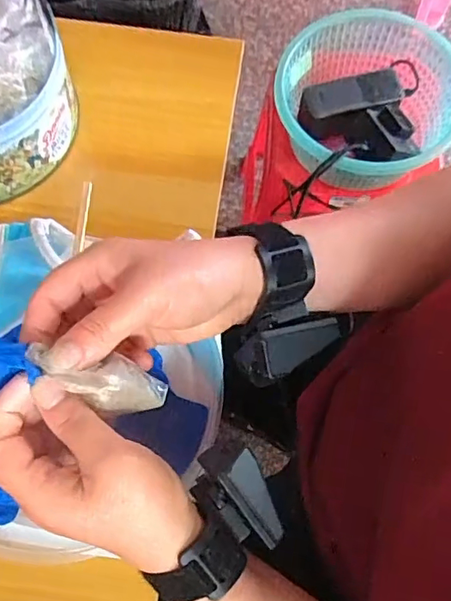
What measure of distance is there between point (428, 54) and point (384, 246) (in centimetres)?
50.4

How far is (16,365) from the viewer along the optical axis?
26.7 cm

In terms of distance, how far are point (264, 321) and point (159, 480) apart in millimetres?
121

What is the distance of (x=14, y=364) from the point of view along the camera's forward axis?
10.52 inches

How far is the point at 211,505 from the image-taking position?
28.8 centimetres

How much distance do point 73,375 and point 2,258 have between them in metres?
0.175

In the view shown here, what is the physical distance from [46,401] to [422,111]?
69.4 centimetres

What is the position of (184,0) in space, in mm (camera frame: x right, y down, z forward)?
(-56, -358, 735)

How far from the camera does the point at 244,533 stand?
11.48 inches

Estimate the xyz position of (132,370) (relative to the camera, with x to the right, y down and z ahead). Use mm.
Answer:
(-55, 45, 297)

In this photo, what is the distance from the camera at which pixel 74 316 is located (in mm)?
318

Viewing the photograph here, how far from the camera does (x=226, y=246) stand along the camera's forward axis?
1.068ft

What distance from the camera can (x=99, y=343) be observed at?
0.922 feet

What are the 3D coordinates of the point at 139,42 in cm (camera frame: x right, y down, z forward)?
(-8.5, -22.9, 54.0)

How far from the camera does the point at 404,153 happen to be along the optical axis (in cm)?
68.8

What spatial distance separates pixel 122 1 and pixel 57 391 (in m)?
0.601

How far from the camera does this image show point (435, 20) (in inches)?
47.85
